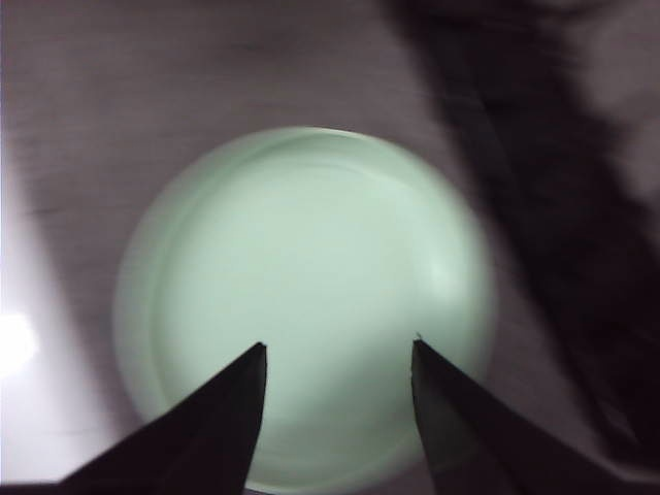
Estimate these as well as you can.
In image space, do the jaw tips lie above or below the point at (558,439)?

above

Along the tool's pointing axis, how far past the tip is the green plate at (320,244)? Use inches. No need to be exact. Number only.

7

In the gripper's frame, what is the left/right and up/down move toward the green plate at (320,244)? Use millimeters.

12 to the left, 33 down

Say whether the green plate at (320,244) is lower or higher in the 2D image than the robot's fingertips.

higher

